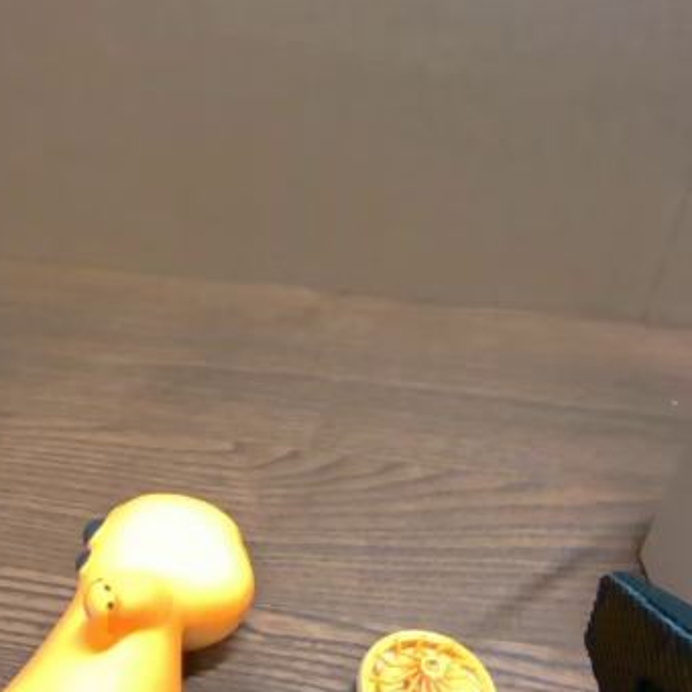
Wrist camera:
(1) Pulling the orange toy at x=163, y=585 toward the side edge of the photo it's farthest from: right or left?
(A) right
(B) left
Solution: (A) right
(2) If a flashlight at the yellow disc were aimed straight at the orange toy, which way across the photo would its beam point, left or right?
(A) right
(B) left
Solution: (B) left
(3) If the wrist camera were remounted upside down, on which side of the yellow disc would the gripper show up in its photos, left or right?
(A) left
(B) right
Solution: (B) right
